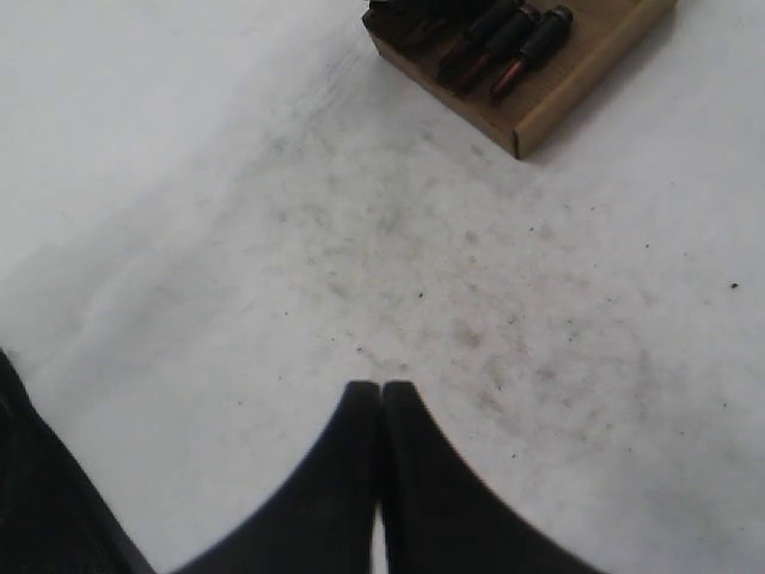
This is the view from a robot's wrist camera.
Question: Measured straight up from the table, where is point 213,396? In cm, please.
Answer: 0.0 cm.

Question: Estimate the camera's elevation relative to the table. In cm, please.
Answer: 36.8 cm.

